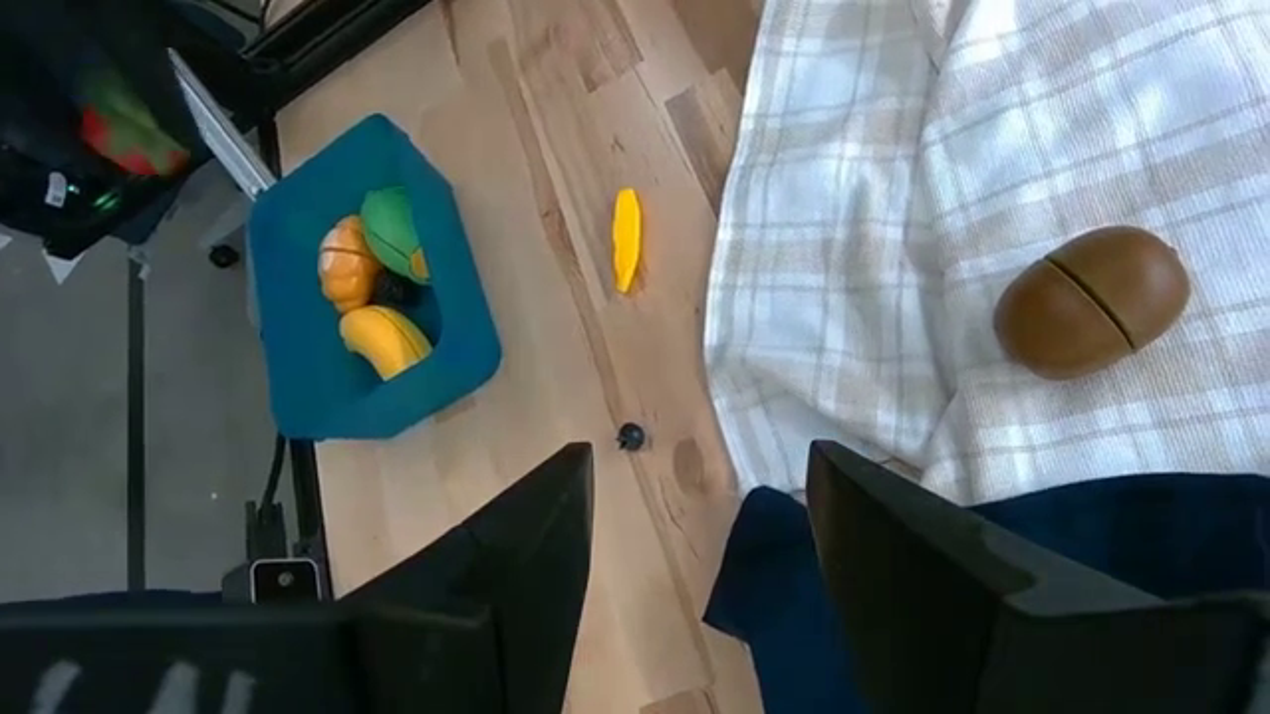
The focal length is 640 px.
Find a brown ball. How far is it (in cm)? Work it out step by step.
Location: (1096, 298)
Endpoints: (1060, 249), (1122, 357)
Span in the image = sqrt((1122 - 1060)^2 + (357 - 249)^2) = 125 px
Physical span: about 4.7 cm
Depth = focal length * physical span / span in the image = 640 * 4.7 / 125 = 24.1 cm
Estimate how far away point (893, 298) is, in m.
0.313
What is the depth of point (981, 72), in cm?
31.0
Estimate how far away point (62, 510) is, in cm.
191.6
